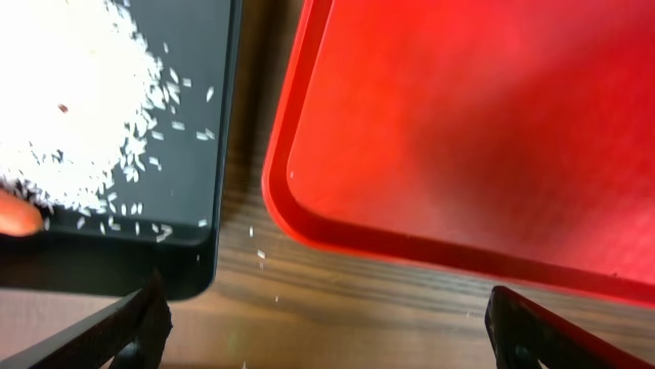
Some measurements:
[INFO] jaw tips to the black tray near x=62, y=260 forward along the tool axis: 8 cm.
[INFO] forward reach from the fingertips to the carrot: 8 cm.
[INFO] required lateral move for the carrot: Left.
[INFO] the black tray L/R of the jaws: Left.
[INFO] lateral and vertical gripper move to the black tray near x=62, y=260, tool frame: 15 cm left; 5 cm down.
